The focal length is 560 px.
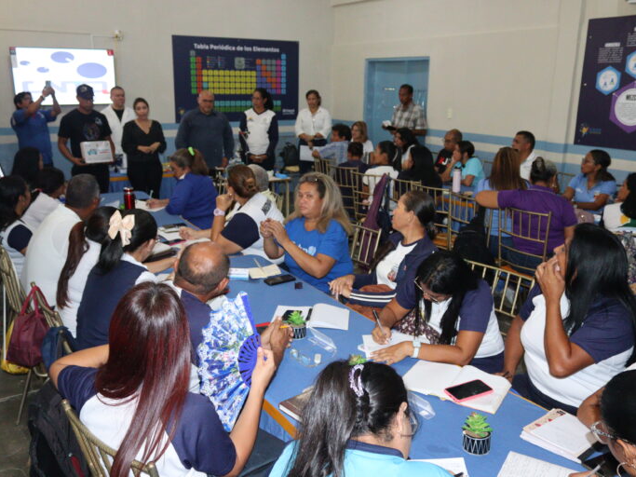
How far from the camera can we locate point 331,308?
2.79 metres

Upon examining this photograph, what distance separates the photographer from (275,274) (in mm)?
3294

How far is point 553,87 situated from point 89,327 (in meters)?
5.96

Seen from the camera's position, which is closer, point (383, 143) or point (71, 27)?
point (383, 143)

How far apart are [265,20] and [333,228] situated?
21.8 ft

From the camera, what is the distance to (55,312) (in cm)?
250

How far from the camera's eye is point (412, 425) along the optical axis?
5.00 feet

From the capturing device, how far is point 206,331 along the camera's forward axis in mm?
1845

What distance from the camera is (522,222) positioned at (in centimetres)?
432

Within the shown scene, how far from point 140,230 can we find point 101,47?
20.0ft

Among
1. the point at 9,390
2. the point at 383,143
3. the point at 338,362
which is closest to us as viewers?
the point at 338,362

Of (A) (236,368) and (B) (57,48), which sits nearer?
(A) (236,368)

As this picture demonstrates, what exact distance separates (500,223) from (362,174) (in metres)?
1.83

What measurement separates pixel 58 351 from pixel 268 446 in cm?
93

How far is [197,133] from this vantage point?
6799 millimetres

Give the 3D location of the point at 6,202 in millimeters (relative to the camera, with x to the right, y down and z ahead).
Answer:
(-2010, -232, 3614)

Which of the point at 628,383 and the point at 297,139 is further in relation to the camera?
the point at 297,139

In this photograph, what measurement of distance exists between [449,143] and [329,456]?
608cm

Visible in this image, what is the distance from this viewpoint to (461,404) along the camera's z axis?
78.1 inches

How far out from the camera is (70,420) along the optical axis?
156 cm

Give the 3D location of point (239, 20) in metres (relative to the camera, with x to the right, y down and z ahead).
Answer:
(-1.22, -3.42, 8.80)

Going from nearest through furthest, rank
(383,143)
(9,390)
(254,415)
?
(254,415) → (9,390) → (383,143)

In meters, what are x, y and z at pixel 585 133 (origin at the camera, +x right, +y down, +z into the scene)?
(3.02, -1.18, 6.39)
